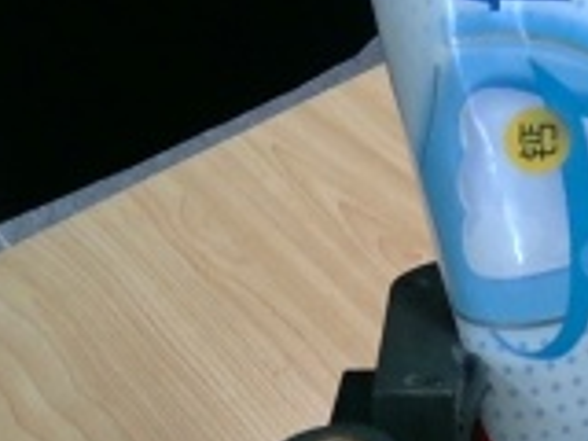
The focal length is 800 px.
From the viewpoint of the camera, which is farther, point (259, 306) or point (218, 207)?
point (218, 207)

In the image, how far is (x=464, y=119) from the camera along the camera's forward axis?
6.8 centimetres

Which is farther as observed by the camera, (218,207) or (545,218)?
(218,207)

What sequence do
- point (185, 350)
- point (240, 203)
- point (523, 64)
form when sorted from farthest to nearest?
1. point (240, 203)
2. point (185, 350)
3. point (523, 64)

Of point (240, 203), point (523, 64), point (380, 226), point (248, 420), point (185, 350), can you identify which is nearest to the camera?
point (523, 64)

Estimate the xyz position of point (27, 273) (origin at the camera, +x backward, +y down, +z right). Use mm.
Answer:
(-456, 29, -136)

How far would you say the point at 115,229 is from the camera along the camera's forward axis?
18.49 inches

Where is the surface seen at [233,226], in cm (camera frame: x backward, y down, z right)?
(-44.9, 0.3, -3.0)

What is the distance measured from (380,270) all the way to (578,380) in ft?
1.069

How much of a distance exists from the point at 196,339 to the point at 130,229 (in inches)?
4.01

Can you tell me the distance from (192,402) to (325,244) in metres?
0.109

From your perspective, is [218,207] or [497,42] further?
[218,207]

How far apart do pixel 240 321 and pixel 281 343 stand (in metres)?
0.027

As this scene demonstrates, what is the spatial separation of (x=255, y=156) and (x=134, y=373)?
164mm

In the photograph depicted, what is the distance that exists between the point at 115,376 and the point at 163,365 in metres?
0.022

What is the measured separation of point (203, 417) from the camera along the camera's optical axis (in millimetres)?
353

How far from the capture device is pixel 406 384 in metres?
0.072

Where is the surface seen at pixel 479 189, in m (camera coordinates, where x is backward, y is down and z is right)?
(-0.069, -0.003, 0.016)

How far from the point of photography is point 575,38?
6.4 centimetres

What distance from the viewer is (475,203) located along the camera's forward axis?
0.070 metres

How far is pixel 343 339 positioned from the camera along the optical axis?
0.367 metres

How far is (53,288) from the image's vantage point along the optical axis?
0.443m

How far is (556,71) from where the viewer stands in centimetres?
6.4
